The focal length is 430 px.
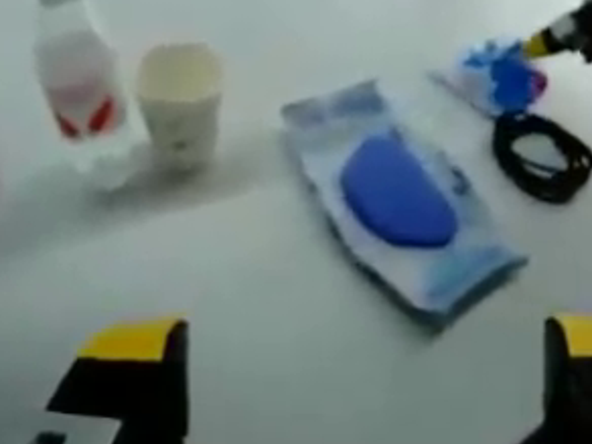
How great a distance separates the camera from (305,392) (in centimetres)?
25.5

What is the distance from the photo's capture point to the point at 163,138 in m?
0.302

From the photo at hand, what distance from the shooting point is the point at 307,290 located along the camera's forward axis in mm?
293

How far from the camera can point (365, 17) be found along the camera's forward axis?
1.648 feet

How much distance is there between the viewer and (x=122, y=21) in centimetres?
45.1

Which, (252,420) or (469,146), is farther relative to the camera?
(469,146)

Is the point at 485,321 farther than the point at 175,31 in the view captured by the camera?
No

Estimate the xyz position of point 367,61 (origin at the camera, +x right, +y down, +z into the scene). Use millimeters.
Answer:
(77, -176, 446)

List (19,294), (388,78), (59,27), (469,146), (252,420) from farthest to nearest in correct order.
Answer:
(388,78) > (469,146) > (19,294) > (252,420) > (59,27)

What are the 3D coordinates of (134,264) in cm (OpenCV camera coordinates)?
(-11.4, 3.4, 29.1)

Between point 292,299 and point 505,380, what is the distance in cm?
15.8

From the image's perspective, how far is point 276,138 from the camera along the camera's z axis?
0.369 metres

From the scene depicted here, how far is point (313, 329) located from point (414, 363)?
0.070 meters

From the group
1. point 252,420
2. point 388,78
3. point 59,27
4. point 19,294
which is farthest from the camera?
point 388,78

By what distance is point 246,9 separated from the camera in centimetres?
48.6

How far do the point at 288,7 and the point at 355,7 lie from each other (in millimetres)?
92

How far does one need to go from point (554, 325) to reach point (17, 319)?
0.312 metres

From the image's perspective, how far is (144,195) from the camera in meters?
0.323

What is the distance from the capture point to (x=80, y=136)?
264mm

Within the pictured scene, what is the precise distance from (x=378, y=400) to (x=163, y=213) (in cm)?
19.9

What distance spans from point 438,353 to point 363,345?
0.169 feet

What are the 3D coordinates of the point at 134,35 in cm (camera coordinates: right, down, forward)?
(-19.3, -20.2, 43.7)

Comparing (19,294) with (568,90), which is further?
(568,90)
